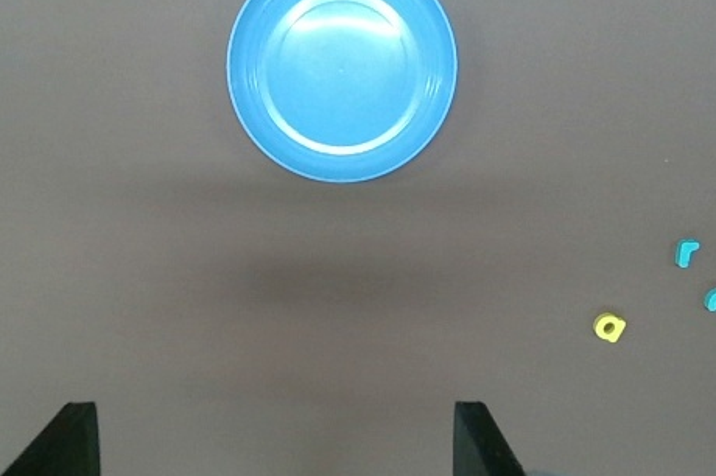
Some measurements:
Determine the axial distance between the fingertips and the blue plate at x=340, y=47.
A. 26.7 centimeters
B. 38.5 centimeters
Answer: B. 38.5 centimeters
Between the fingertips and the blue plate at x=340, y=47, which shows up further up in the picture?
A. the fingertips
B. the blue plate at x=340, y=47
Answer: B. the blue plate at x=340, y=47
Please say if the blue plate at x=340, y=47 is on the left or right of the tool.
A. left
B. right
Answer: B. right
